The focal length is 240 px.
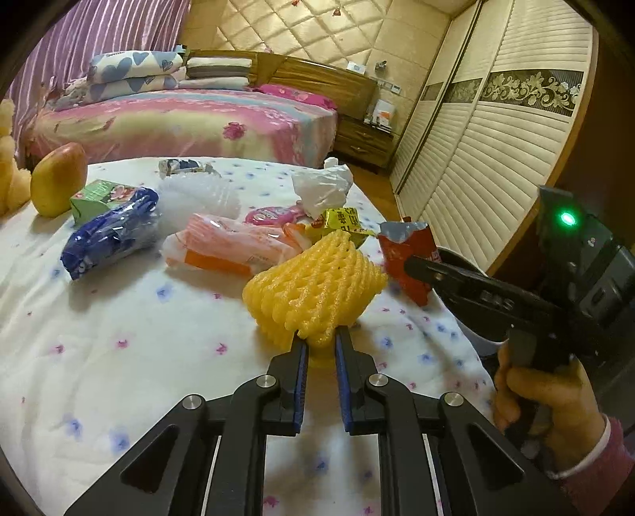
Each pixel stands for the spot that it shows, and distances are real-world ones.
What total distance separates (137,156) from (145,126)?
0.105m

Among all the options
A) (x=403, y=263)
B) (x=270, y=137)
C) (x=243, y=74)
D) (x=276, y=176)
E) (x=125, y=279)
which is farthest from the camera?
(x=243, y=74)

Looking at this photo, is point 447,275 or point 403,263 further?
point 403,263

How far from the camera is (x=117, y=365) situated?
0.359 feet

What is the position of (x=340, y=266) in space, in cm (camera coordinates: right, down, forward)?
(1.1, -0.4, 14.2)

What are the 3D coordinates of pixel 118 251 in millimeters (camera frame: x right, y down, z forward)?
(-158, -17, 147)

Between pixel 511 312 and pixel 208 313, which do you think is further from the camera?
pixel 208 313

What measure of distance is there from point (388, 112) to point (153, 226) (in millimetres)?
2578

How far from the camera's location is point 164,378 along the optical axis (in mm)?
119

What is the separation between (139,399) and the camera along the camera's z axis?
4.03 inches

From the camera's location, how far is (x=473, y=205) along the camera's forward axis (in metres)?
0.806

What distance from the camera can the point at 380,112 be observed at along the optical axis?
6.700 ft

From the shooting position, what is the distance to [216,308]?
6.61 inches

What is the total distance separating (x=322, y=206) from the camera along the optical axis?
0.885ft

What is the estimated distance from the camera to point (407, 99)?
6.599 ft

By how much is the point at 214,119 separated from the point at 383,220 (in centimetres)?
56.9

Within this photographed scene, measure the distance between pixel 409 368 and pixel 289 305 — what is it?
0.119m
